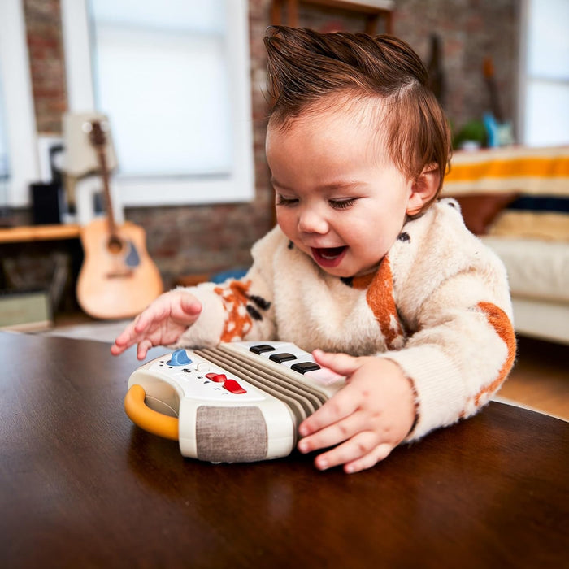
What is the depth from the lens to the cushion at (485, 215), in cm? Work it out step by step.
Edges: (455, 198), (515, 198)
Physical size parallel to the image plane ~ 25.8 cm
Size in pixels = 515 - 455 = 60 px
Focal length ~ 550 px
Depth = focal length * physical size / size in pixels = 550 * 25.8 / 60 = 236.5 cm
